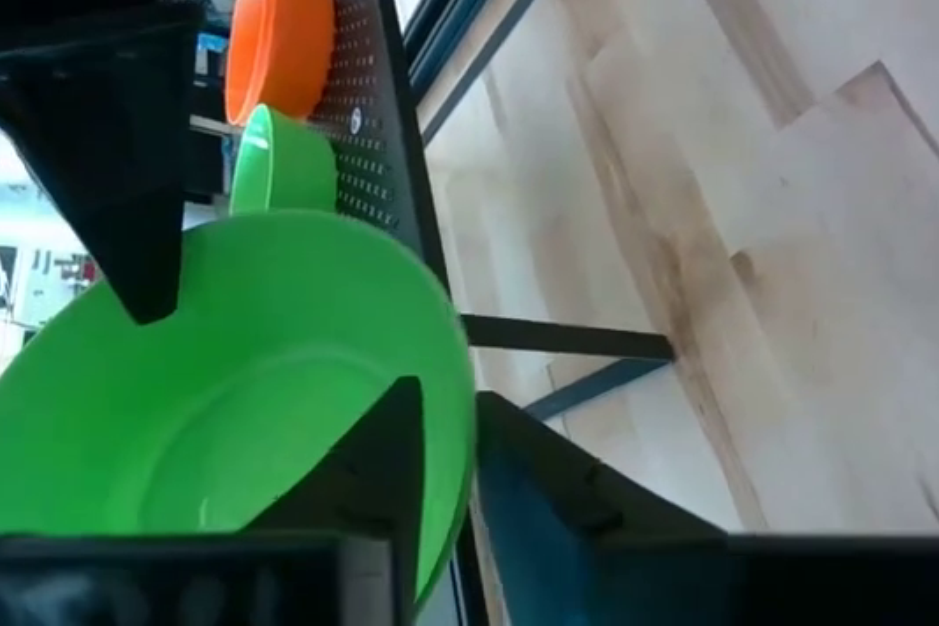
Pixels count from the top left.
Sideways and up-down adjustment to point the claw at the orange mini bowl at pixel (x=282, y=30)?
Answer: left by 0.084 metres; up by 0.102 metres
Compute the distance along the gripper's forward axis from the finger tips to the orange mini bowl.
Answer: 0.306 metres
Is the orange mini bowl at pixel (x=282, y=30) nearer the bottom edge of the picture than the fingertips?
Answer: no
